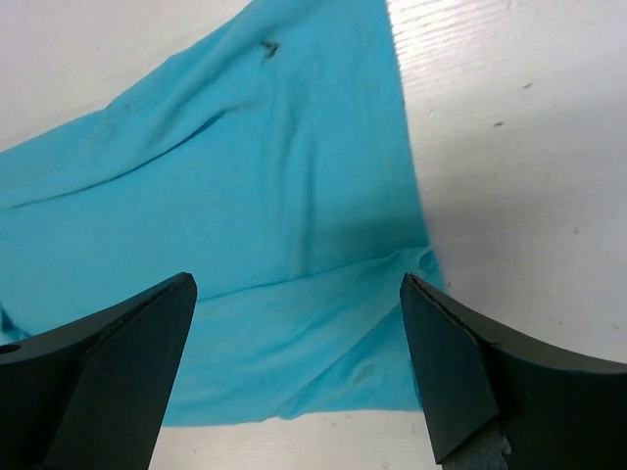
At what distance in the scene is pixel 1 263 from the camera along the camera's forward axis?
343 mm

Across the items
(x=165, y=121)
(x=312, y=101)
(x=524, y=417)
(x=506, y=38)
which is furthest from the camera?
(x=165, y=121)

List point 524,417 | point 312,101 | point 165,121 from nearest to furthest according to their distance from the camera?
point 524,417, point 312,101, point 165,121

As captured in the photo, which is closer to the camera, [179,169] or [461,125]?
[461,125]

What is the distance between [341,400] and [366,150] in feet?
0.623

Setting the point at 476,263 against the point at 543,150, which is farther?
the point at 476,263

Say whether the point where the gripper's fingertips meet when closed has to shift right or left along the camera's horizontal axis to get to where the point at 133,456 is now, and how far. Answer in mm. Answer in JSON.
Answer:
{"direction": "left", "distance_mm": 41}

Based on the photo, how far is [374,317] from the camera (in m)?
0.259

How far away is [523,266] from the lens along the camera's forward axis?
22.5 cm

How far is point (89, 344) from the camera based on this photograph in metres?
0.081

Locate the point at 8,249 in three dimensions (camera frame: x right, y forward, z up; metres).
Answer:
(-0.268, 0.333, -0.007)

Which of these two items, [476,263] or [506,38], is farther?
[476,263]

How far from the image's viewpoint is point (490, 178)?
0.698 feet

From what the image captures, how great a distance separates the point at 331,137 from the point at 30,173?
0.239 m

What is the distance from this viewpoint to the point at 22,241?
0.324 metres

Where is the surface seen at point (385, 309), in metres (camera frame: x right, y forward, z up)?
(0.048, 0.255, -0.046)

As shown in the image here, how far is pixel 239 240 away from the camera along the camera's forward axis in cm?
26.8

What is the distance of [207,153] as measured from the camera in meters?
0.252

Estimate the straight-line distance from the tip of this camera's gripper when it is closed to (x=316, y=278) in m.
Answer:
0.113

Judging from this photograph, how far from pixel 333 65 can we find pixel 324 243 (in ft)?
0.351

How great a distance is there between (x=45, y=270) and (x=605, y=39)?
0.418 metres

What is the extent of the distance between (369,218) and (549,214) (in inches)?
3.93

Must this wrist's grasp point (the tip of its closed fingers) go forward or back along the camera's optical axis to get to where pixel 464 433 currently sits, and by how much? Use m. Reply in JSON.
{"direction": "back", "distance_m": 0.060}

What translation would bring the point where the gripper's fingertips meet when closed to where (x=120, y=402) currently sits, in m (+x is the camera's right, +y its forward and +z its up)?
(-0.041, -0.056, -0.023)

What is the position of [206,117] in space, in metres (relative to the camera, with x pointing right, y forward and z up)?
(-0.068, 0.241, 0.078)

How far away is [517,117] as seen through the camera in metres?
0.199
